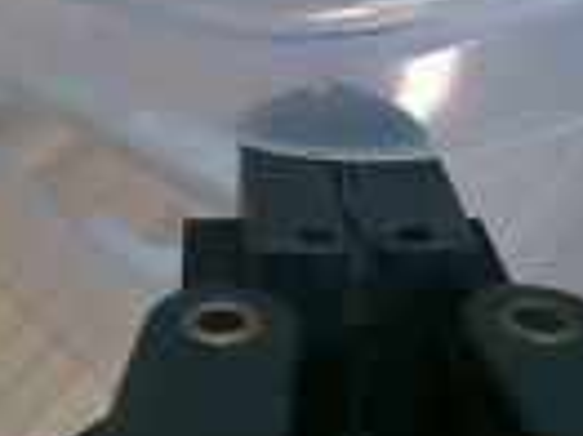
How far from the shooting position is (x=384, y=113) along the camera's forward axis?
102mm

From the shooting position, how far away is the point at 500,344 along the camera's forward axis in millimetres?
74

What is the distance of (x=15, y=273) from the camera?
26.1cm

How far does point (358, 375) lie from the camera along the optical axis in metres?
0.085

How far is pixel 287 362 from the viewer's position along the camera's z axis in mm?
71

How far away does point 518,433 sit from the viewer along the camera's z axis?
0.220 ft

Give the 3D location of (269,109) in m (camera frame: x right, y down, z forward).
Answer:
(-0.003, -0.012, 0.106)

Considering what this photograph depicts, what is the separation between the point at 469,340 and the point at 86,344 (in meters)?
0.196

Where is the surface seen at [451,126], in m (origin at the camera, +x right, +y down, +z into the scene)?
(0.017, -0.010, 0.103)

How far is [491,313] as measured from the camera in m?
0.078

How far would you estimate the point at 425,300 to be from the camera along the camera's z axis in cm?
8.4

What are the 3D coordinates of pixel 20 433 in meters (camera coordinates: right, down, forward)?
(-0.070, 0.055, 0.249)

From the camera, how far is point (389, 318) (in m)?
0.084
